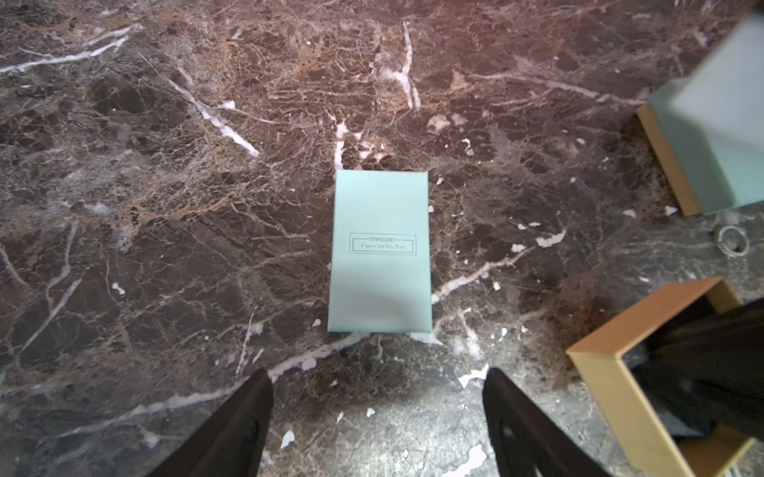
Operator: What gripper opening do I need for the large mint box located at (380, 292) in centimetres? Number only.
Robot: 5.0
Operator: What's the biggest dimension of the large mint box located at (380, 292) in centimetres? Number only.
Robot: 7.9
